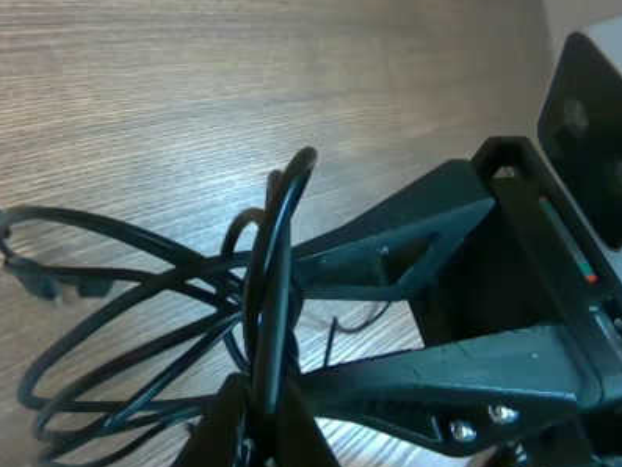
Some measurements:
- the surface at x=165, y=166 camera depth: 0.294 m
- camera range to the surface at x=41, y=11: 0.247 m
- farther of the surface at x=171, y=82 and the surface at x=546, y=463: the surface at x=171, y=82
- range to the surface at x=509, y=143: 0.179 m
